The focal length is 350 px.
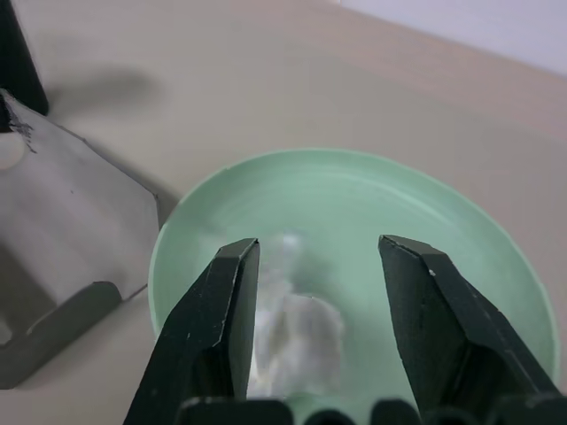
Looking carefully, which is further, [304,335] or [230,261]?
[304,335]

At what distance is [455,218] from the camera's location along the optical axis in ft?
0.73

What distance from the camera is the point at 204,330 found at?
2.49 inches

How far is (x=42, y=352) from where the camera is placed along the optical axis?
14.8cm

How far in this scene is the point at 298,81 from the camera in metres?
0.37

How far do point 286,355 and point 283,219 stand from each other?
8.5 centimetres

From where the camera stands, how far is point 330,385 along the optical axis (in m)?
0.15

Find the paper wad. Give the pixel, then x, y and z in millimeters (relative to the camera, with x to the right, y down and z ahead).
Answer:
(297, 342), at (8, 59, 158)

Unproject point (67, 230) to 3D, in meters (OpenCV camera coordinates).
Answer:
(-0.126, 0.010, 0.206)

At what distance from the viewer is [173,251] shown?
6.61 inches

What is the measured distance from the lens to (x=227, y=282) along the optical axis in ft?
0.24

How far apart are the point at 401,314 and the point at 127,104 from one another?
30.0 cm

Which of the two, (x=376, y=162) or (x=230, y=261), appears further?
(x=376, y=162)

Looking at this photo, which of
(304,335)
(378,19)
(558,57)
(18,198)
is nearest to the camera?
(304,335)

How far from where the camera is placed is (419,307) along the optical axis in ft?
0.25

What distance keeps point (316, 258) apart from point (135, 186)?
10.7cm

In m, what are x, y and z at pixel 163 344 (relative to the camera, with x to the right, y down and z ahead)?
(-0.021, 0.024, 0.062)

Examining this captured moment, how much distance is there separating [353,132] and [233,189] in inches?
6.01
